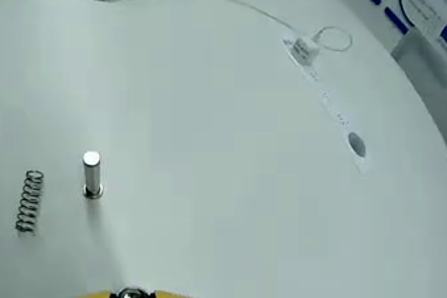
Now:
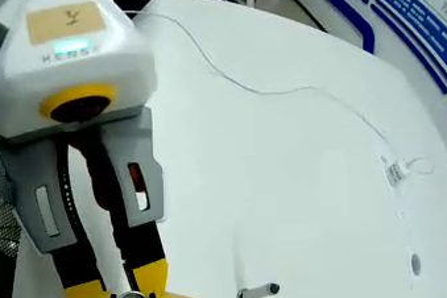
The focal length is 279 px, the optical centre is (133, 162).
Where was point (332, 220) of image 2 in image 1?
[208, 97]
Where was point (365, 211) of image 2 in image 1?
[260, 87]
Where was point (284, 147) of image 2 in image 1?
[137, 38]
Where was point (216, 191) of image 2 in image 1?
[49, 89]
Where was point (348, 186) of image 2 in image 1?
[230, 64]
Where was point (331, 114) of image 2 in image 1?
[206, 6]
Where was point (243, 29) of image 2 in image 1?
out of view
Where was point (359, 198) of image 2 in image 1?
[248, 75]
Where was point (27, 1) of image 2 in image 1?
moved
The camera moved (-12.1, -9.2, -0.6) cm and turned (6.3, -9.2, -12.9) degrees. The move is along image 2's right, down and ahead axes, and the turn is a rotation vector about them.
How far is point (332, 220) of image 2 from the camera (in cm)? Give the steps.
Same point in image 1: (208, 97)
Lens distortion: too large to triangulate
Depth ≈ 29.4 cm
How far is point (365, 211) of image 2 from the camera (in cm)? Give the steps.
Same point in image 1: (260, 87)
Lens distortion: too large to triangulate
Depth ≈ 30.6 cm
